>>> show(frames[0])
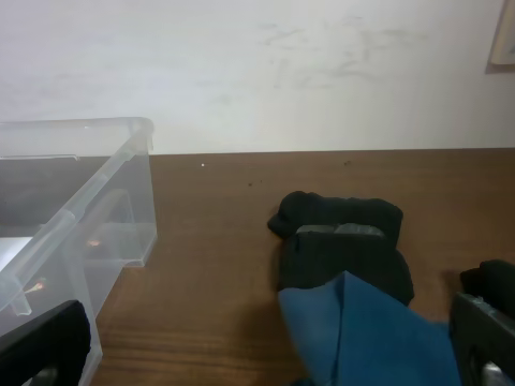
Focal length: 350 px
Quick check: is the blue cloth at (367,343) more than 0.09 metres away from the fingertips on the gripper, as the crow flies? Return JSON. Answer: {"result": true}
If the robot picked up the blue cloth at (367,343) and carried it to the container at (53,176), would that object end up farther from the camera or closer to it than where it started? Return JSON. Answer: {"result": "farther"}
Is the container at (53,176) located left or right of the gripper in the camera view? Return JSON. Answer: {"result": "left"}
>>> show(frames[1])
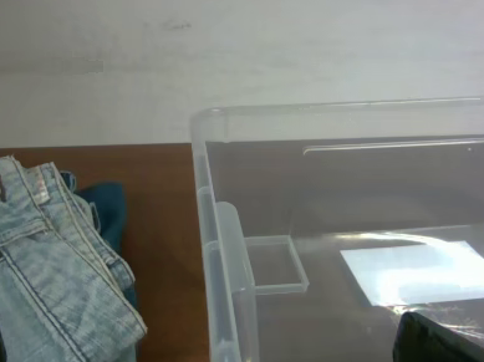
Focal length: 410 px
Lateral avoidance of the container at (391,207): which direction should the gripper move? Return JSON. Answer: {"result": "left"}
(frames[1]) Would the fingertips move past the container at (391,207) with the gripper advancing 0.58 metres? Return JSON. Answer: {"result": true}
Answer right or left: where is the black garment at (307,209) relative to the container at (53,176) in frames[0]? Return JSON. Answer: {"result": "right"}
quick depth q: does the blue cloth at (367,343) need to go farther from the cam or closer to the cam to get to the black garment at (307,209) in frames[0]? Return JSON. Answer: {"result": "farther"}
